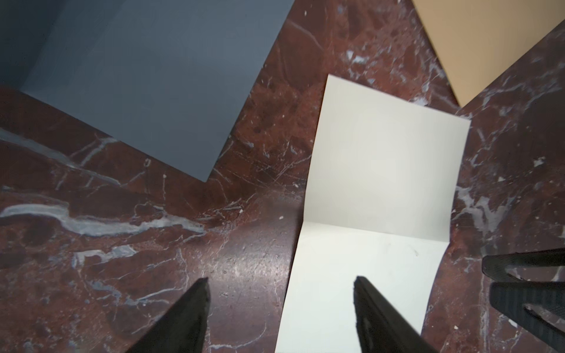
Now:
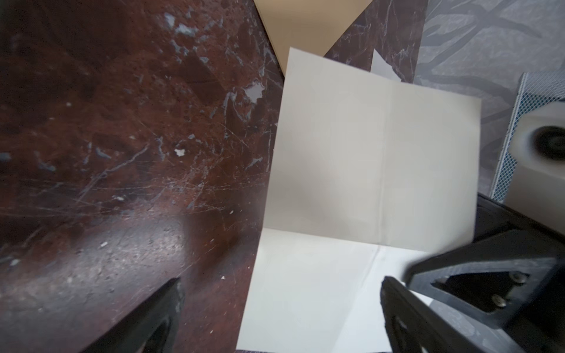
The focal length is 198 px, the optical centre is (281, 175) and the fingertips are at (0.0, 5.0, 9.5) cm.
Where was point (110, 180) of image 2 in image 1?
[293, 170]
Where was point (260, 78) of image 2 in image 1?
[423, 93]
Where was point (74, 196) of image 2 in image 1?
[273, 177]
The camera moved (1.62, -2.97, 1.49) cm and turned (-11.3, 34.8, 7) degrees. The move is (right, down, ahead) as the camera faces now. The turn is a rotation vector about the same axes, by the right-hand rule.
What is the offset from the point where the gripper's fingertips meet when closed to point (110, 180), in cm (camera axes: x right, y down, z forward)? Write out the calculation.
In image 1: (293, 170)
Lens distortion: small
With the camera's turn undone = (293, 170) rotated by (11.3, -34.8, -7) degrees = (155, 131)
Parallax in y = 131 − 180 = -49 px
Pixels from centre = 131 − 175 = -44 px
Depth = (focal length × move down − pixels from centre × move ahead) / parallax = (198 × (-2.97) − (-44) × 1.49) / (-49) = (-588.06 − (-65.56)) / (-49) = -522.5 / (-49) = 10.7 cm
Right of the camera = (x − centre x) × depth / focal length = (110 − 281) × 10.7 / 198 = -9.2 cm
Down from the camera = (y − centre y) × depth / focal length = (180 − 175) × 10.7 / 198 = 0.3 cm
Offset = (right, down, depth) − fingertips = (-9.2, 0.3, 10.7) − (0.0, 5.0, 9.5) = (-9.2, -4.7, 1.2) cm
Would the fingertips close on that exact spot? no
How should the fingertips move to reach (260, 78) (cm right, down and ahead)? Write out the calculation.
In image 1: (423, 93)
Lens distortion: small
With the camera's turn undone = (423, 93) rotated by (11.3, -34.8, -7) degrees = (278, 55)
Parallax in y = 55 − 78 = -23 px
Pixels from centre = 55 − 175 = -120 px
Depth = (focal length × move down − pixels from centre × move ahead) / parallax = (198 × (-2.97) − (-120) × 1.49) / (-23) = (-588.06 − (-178.8)) / (-23) = -409.26 / (-23) = 17.8 cm
Right of the camera ≈ -1.9 cm
Down from the camera ≈ -8.2 cm
Offset = (right, down, depth) − fingertips = (-1.9, -8.2, 17.8) − (0.0, 5.0, 9.5) = (-1.9, -13.2, 8.3) cm
Would the fingertips close on that exact spot? no
